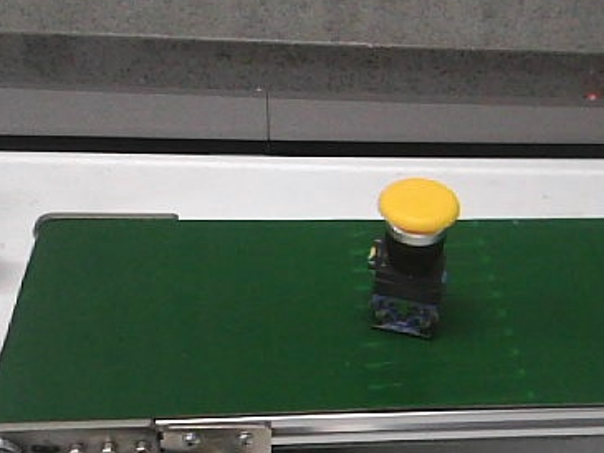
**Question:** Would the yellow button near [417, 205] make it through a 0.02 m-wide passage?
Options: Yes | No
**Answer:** No

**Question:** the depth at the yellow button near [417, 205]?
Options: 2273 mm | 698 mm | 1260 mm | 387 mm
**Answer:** 387 mm

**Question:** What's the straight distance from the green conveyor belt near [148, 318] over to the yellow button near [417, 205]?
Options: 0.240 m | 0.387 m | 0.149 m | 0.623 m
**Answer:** 0.149 m

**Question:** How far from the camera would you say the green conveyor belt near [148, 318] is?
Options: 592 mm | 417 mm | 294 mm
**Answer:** 417 mm

